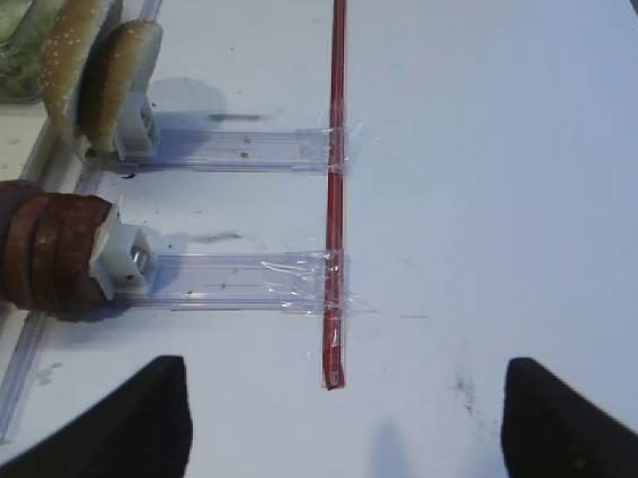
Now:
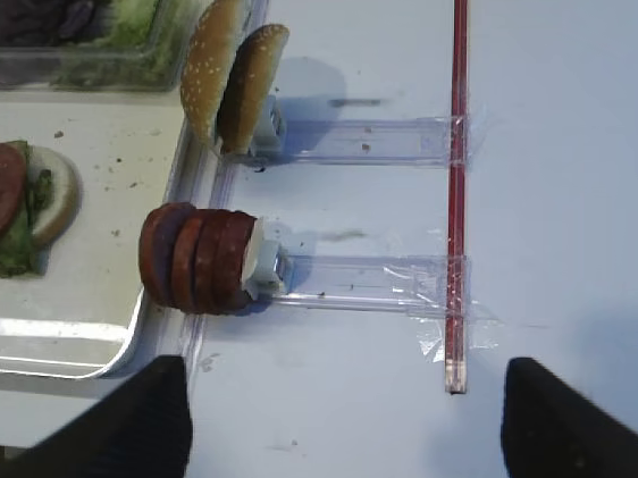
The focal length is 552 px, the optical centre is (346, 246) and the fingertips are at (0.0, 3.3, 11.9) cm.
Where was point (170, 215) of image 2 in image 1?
[10, 190]
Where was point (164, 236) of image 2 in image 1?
out of view
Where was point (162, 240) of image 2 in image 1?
out of view
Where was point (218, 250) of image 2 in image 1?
[64, 228]
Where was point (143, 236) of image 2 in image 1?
out of view
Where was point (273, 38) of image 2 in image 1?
[142, 25]
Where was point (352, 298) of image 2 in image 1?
[223, 295]
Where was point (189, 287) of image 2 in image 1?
[24, 269]
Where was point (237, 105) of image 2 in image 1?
[100, 86]
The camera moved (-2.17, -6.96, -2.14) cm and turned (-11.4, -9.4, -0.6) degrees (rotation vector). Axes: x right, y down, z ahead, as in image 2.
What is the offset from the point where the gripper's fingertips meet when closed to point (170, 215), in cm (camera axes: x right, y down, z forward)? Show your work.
Same point in image 1: (10, 190)
Lens distortion: small
Corrected for the turn = (10, 190) rotated by (11.4, 9.4, 0.6) degrees = (115, 81)
Parallax in y = 81 − 215 = -134 px
Pixels from centre = 81 − 246 = -165 px
Depth = (focal length × move down − pixels from centre × move ahead) / parallax = (552 × (-6.96) − (-165) × (-2.14)) / (-134) = (-3841.92 − 353.1) / (-134) = -4195.02 / (-134) = 31.3 cm
Right of the camera = (x − centre x) × depth / focal length = (170 − 346) × 31.3 / 552 = -10.0 cm
Down from the camera = (y − centre y) × depth / focal length = (215 − 246) × 31.3 / 552 = -1.8 cm
Offset = (right, down, depth) − fingertips = (-10.0, -1.8, 31.3) − (0.0, 3.3, 11.9) = (-10.0, -5.1, 19.4) cm
Between the fingers? no
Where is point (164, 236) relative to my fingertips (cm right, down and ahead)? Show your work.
Same point in image 1: out of view, so can't triangulate
Estimated depth ≈ 31.0 cm
Right of the camera = (x − centre x) × depth / focal length = (164 − 346) × 31.0 / 552 = -10.2 cm
Down from the camera = (y − centre y) × depth / focal length = (236 − 246) × 31.0 / 552 = -0.6 cm
Offset = (right, down, depth) − fingertips = (-10.2, -0.6, 31.0) − (0.0, 3.3, 11.9) = (-10.2, -3.9, 19.1) cm
Between the fingers? no
